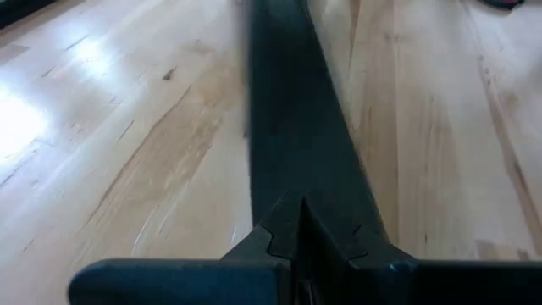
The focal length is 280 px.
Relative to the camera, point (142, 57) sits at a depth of 10.3 in.
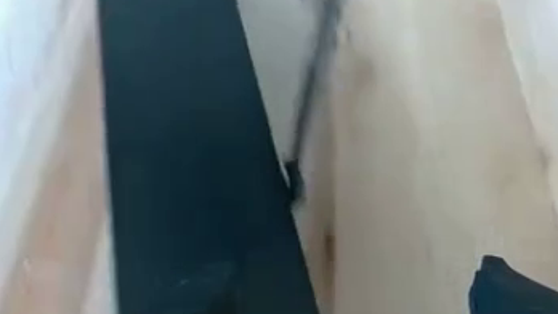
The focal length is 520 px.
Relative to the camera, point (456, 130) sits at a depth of 9.1 in.
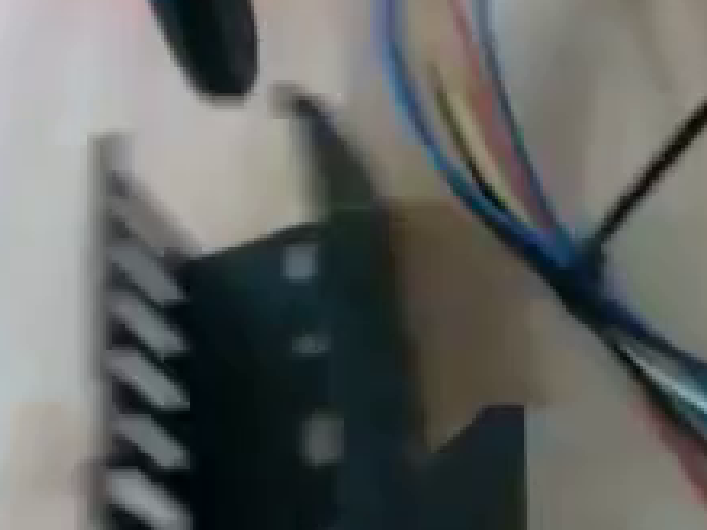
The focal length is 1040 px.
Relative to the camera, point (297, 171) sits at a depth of 11.1 in.
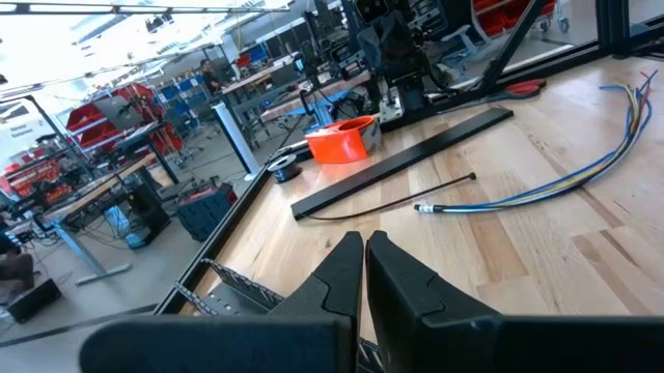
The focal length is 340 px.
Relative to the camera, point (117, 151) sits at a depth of 140.7 in.
